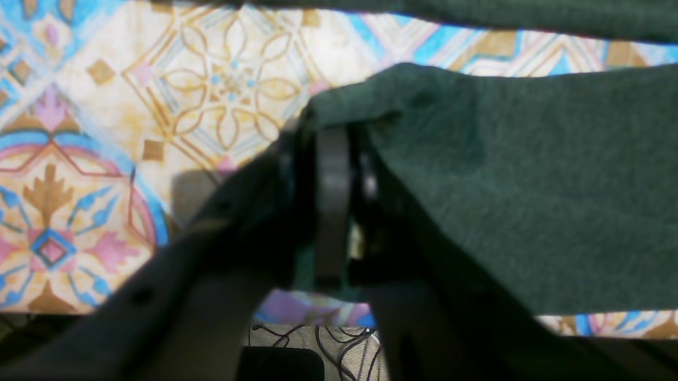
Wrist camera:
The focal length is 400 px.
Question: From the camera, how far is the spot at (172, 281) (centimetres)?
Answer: 6.4 cm

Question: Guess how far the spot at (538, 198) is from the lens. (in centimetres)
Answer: 14.7 cm

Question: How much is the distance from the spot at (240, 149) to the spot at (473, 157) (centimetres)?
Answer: 8.5 cm

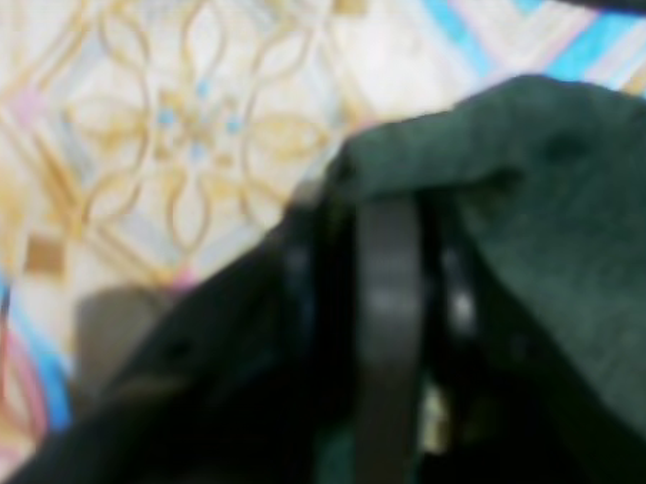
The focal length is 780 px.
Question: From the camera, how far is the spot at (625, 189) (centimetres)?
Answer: 13.7 cm

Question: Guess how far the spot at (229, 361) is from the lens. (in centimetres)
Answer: 8.5 cm

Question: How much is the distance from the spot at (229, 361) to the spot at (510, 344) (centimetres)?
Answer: 3.1 cm

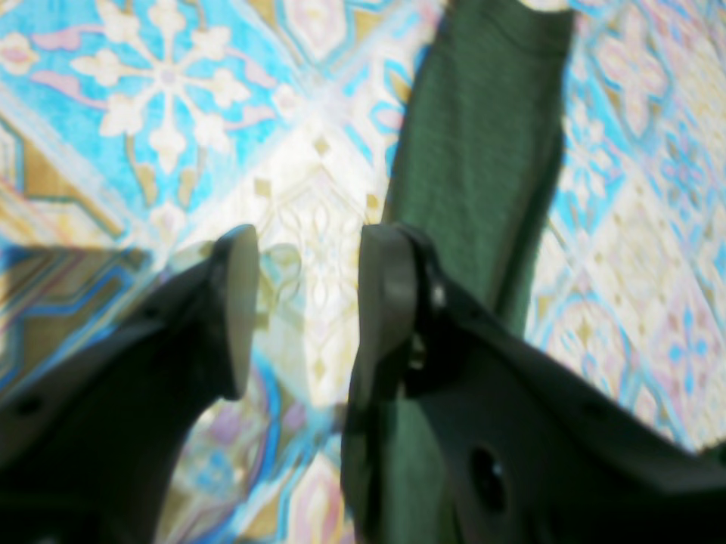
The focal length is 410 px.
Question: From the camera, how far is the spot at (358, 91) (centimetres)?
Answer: 19.3 cm

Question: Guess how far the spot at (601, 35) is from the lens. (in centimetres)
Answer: 29.7 cm

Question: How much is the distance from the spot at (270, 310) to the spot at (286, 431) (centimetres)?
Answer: 5.1 cm

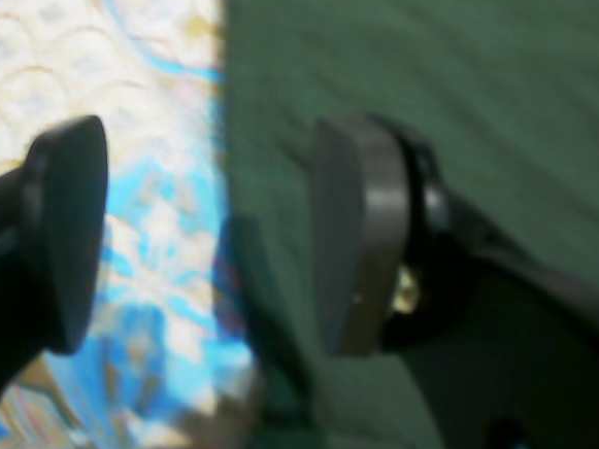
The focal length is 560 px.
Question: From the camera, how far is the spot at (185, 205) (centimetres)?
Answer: 22.5 cm

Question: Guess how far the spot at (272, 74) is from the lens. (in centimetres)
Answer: 23.3 cm

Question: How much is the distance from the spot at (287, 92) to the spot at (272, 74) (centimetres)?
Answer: 1.0 cm

